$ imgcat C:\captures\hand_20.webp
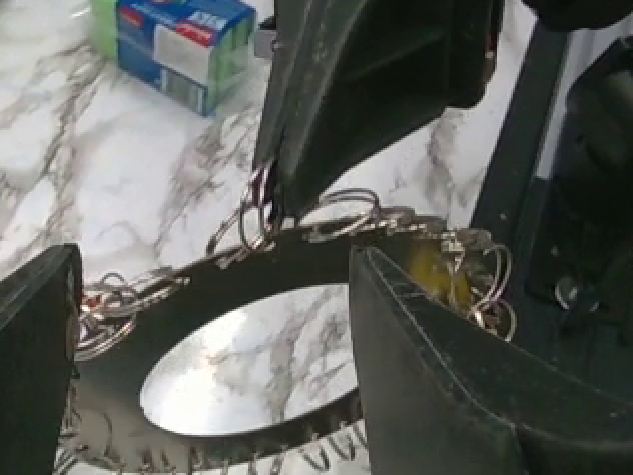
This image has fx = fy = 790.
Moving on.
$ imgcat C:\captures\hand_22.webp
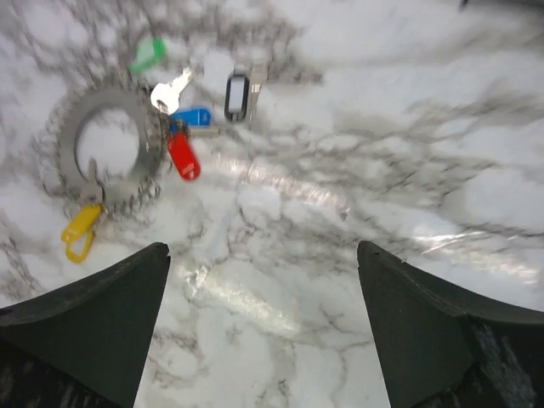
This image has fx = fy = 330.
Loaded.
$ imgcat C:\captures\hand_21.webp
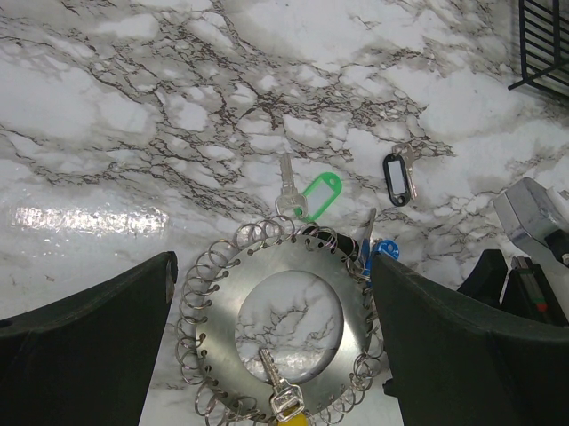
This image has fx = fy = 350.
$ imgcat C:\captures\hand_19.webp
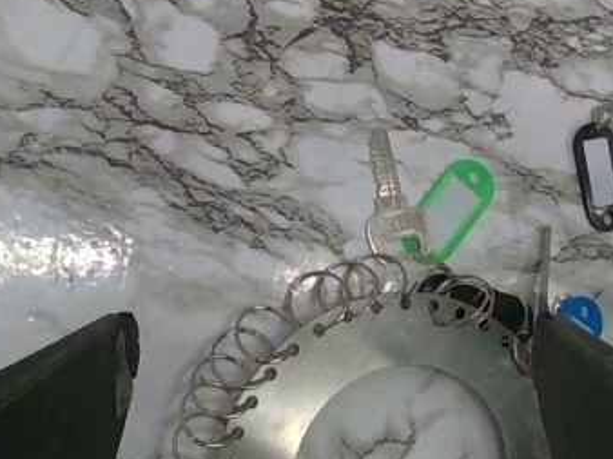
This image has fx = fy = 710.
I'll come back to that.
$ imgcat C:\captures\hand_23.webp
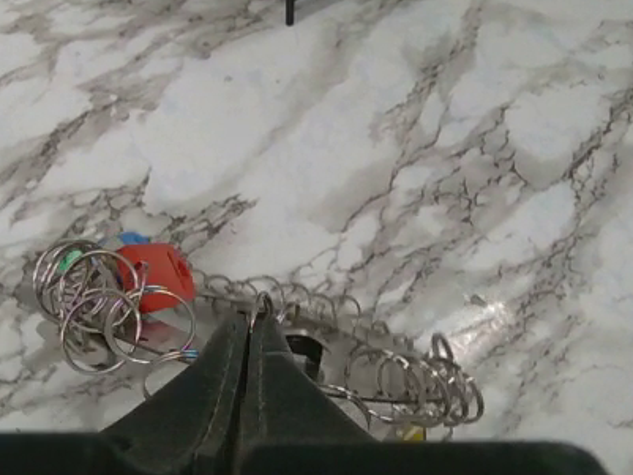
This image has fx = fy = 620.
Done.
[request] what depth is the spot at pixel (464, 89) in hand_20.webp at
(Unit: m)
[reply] 0.240
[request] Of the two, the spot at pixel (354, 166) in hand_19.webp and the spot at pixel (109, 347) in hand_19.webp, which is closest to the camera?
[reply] spot at pixel (109, 347) in hand_19.webp
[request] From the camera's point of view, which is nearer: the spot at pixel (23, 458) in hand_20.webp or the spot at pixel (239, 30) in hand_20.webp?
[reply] spot at pixel (23, 458) in hand_20.webp
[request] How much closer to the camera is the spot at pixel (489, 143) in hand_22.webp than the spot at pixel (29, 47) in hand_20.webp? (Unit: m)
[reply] 0.382
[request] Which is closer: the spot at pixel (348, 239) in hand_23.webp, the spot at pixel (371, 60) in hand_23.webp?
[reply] spot at pixel (348, 239) in hand_23.webp
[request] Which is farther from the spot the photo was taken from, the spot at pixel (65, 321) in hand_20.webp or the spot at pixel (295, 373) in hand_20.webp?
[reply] spot at pixel (295, 373) in hand_20.webp
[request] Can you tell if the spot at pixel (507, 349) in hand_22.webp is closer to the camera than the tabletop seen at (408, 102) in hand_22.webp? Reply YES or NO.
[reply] YES
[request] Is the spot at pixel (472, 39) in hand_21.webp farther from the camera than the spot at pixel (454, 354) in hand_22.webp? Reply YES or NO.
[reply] YES
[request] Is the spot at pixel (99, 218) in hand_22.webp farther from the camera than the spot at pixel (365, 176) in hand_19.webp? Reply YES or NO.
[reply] YES
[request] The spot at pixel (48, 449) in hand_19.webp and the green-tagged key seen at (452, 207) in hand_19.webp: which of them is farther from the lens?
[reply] green-tagged key seen at (452, 207) in hand_19.webp
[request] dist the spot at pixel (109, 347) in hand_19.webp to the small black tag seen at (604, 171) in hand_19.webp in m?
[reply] 0.244
